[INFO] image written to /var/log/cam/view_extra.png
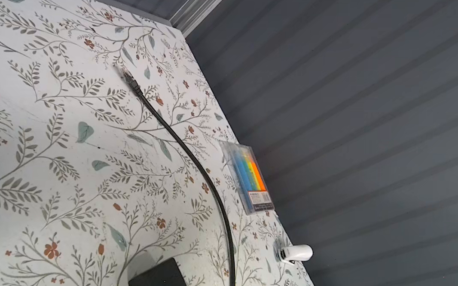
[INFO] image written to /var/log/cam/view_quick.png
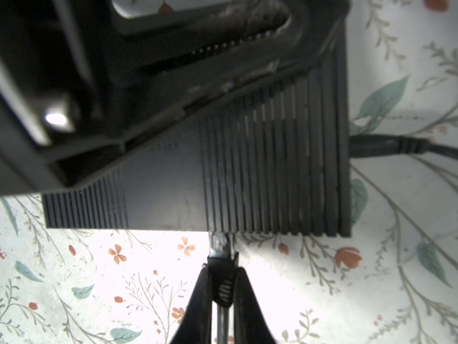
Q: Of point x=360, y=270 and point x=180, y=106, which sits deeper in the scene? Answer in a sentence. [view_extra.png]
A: Point x=360, y=270 is the more distant one.
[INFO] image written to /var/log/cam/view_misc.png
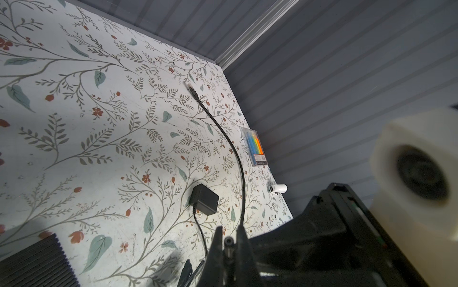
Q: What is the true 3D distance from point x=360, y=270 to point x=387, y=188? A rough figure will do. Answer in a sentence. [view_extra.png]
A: The distance is about 17 cm.
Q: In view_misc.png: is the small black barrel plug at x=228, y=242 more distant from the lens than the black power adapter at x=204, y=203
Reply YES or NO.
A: NO
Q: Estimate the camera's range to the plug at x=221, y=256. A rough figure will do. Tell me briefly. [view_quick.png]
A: Maybe 8 cm.
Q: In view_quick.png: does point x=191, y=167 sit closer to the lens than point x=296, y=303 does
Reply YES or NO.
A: YES
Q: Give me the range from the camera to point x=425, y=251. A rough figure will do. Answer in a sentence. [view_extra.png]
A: It's about 58 cm away.
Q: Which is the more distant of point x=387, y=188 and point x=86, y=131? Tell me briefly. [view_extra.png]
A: Farther: point x=387, y=188
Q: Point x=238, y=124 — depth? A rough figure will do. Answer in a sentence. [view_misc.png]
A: It's about 59 cm away.
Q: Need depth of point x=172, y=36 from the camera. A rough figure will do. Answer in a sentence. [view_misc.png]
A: The depth is 48 cm.
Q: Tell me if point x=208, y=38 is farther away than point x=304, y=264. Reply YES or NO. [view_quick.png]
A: NO
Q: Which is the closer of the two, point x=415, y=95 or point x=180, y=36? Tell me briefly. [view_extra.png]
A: Going with point x=415, y=95.
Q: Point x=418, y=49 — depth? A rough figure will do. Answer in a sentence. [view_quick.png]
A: The camera is 8 cm from point x=418, y=49.
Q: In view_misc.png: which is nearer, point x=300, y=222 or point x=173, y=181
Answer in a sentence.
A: Point x=300, y=222 is nearer.
